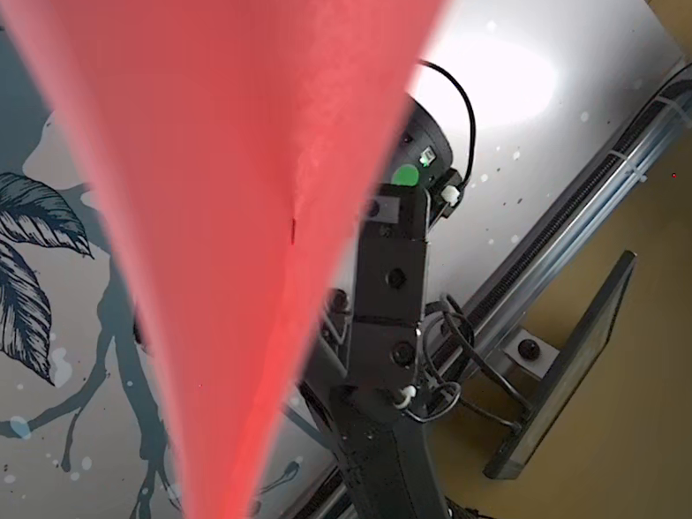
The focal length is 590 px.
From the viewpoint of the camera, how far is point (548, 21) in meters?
0.713

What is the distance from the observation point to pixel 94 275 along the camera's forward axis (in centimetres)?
60.4

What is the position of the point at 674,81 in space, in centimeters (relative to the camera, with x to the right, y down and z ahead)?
(34.8, -18.6, 76.1)

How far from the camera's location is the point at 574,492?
3.161 ft

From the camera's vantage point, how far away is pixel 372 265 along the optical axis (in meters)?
0.208

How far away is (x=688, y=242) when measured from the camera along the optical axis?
3.026 ft

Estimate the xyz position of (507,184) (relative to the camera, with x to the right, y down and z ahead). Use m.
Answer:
(0.173, -0.082, 0.747)

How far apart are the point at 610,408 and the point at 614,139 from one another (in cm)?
37.4

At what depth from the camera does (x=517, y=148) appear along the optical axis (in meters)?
0.739

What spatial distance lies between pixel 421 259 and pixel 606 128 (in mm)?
631

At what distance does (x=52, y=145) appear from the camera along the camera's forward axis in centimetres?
55.7

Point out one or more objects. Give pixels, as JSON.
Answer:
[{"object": "paper", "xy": [189, 5]}]

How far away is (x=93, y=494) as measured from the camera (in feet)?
2.174
